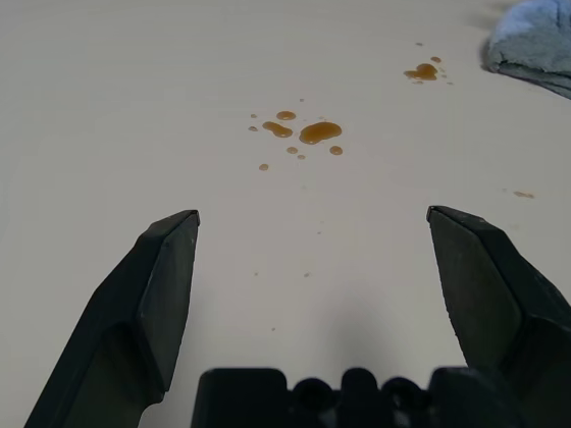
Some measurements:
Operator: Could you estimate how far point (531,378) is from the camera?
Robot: 77 mm.
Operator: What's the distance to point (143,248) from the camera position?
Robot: 96 mm.
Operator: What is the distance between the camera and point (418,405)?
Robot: 56 mm.
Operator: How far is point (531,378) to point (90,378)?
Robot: 82 mm.
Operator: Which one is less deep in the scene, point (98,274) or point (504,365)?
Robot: Point (504,365).
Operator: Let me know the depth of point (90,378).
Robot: 70 mm.
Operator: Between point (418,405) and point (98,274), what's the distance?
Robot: 163 mm.
